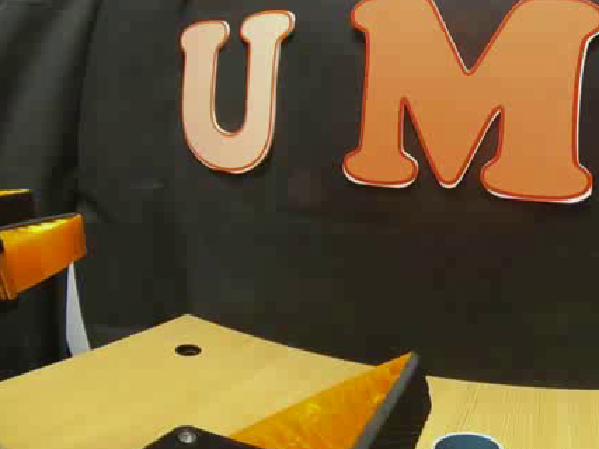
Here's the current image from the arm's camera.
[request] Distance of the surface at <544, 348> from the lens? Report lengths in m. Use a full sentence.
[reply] Measured from the camera, the surface at <544, 348> is 0.574 m away.
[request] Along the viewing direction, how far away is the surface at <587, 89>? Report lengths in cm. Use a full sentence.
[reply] The z-distance from the camera to the surface at <587, 89> is 43.6 cm.
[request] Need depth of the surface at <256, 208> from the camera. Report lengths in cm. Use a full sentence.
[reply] The depth of the surface at <256, 208> is 78.8 cm.
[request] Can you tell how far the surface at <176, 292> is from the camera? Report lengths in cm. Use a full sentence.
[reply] The range from the camera to the surface at <176, 292> is 98.2 cm.
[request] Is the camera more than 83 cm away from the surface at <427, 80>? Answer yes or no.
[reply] No.
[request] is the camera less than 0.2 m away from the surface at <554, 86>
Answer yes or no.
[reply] No.
